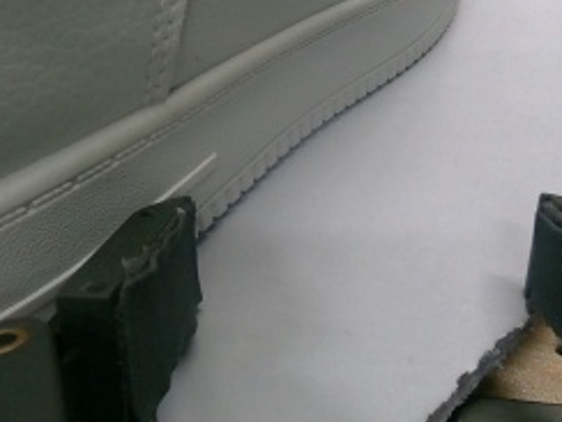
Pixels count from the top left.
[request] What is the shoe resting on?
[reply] The shoe is on a plain, pale surface.
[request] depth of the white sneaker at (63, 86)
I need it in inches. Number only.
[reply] 2.9
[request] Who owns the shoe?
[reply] The photo can't tell me who owns it.
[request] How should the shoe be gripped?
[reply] Gently, without scuffing it.
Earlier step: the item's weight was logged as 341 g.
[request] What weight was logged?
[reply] The logged weight was 341 g.
